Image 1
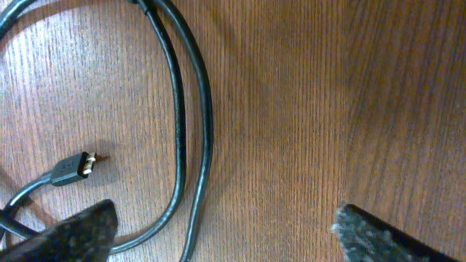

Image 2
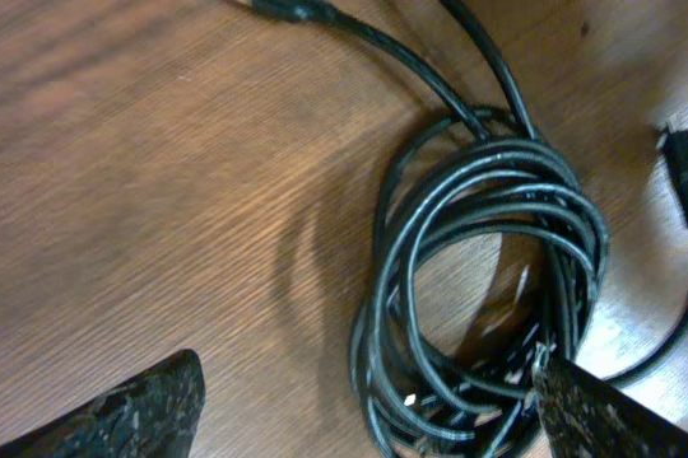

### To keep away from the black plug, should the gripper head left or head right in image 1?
Right.

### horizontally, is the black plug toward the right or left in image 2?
Right.

